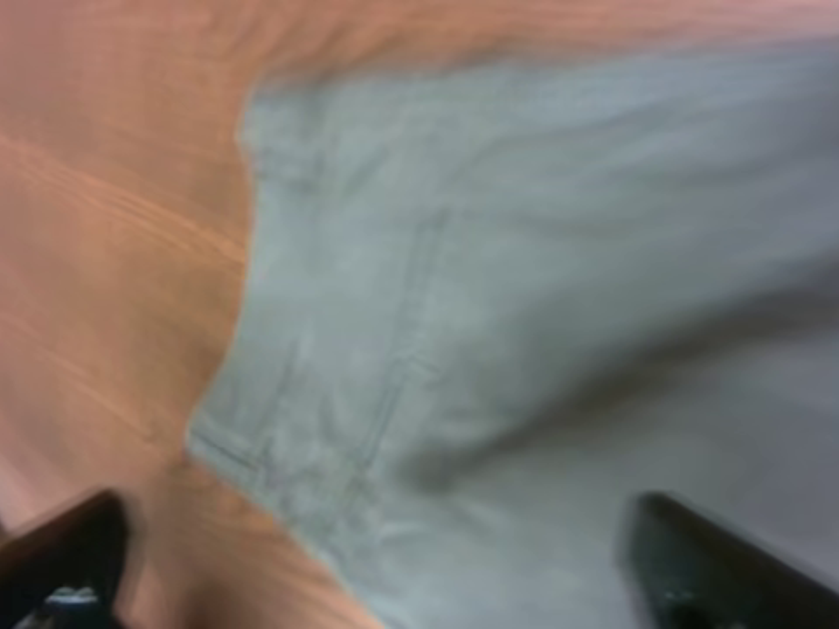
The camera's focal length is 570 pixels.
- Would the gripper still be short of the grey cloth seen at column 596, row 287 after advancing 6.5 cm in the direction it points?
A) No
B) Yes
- B)
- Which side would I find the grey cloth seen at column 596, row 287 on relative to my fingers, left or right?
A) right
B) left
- A)
